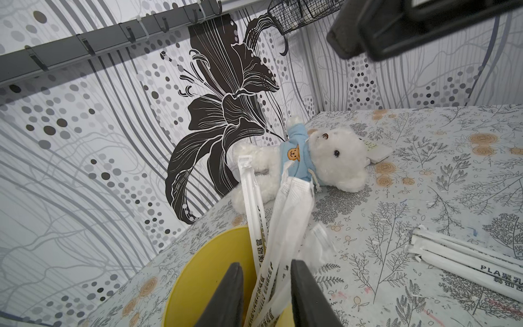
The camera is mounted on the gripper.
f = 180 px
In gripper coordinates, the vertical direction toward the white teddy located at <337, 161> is down.
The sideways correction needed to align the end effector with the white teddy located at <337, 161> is 14 cm to the right.
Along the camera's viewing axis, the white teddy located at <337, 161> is 36 cm out.
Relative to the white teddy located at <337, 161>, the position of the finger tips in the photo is lower.
